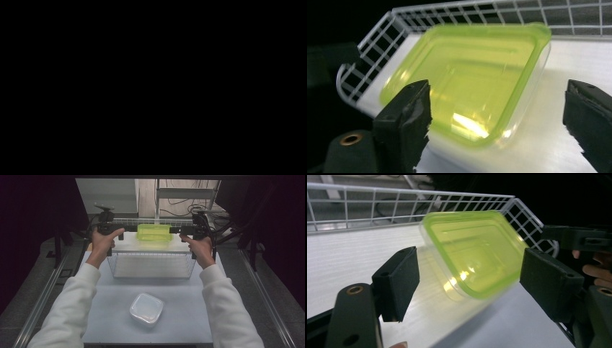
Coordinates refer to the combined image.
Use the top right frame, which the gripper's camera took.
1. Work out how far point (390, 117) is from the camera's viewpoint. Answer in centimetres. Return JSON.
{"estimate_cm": 7.2}
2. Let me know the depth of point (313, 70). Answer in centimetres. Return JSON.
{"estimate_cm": 17.3}
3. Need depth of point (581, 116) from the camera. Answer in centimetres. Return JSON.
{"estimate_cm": 8.1}
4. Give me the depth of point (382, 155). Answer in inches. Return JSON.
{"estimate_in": 2.9}
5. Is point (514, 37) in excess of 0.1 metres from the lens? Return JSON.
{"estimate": true}
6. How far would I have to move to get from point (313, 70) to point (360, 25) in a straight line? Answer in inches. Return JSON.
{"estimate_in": 42.4}
